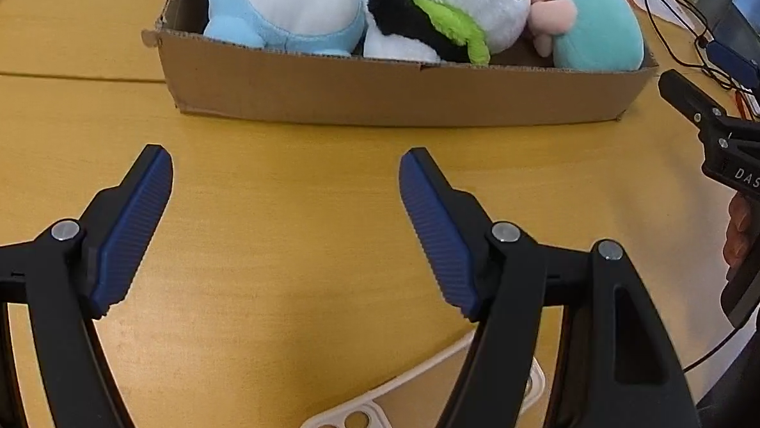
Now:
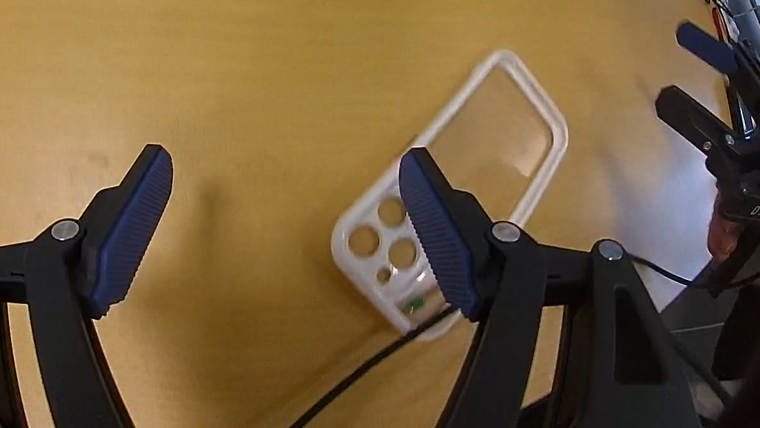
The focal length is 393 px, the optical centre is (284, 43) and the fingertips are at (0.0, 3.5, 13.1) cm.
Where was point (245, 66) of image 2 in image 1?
[233, 327]
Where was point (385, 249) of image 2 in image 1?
out of view
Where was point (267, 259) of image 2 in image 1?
out of view
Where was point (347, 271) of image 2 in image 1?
out of view
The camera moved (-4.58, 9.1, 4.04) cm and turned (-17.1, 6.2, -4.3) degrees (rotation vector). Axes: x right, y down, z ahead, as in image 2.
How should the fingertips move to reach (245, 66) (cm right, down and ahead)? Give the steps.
Match in image 1: (233, 327)
Lens distortion: too large to triangulate
Depth ≈ 17.6 cm
Right of the camera = (x - centre x) · depth / focal length = (245 - 284) · 17.6 / 393 = -1.7 cm
Down from the camera = (y - centre y) · depth / focal length = (66 - 43) · 17.6 / 393 = 1.0 cm
From the fingertips = (right, down, depth) - fingertips = (-1.7, 1.0, 17.6) - (0.0, 3.5, 13.1) = (-1.7, -2.5, 4.5) cm
Between the fingers? no
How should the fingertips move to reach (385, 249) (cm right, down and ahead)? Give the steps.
Match in image 1: out of view, so can't triangulate
Depth ≈ 14.4 cm
Right of the camera ≈ 4.2 cm
Down from the camera ≈ 8.6 cm
From the fingertips = (right, down, depth) - fingertips = (4.2, 8.6, 14.4) - (0.0, 3.5, 13.1) = (4.2, 5.1, 1.3) cm
Between the fingers? no
